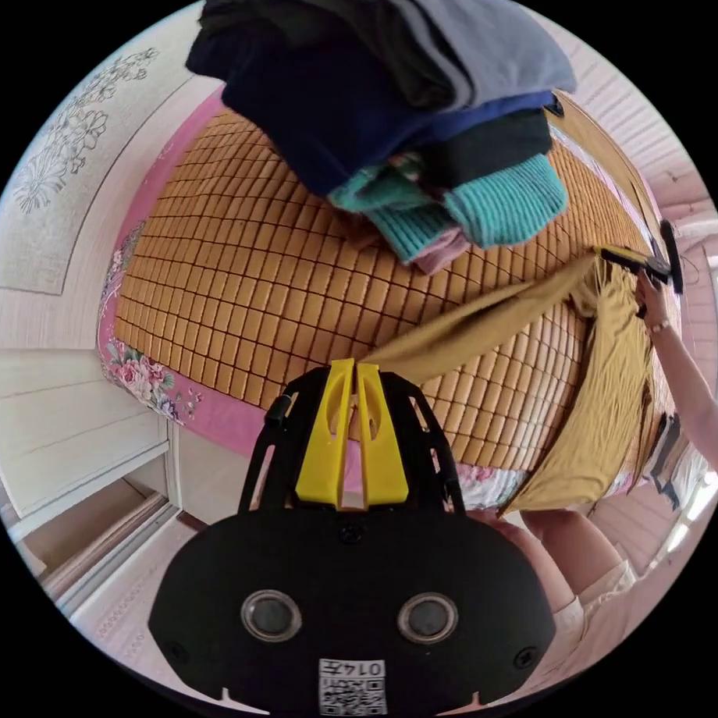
The camera depth at the spot at <506, 472> is 251 millimeters.
The depth of the spot at <388, 459> is 71 millimeters.
From the viewpoint of this photo, the spot at <304, 303> is 240 millimeters away.
The image puts the spot at <291, 349> at a depth of 244 millimeters.
Checking the spot at <410, 549> against the spot at <172, 356>, the farther from the camera turns out to be the spot at <172, 356>.
The real-world distance between the spot at <410, 549> and the spot at <388, 459> is approximately 32 millimeters.
The camera's distance to the spot at <229, 332> comes out to 240 millimeters.
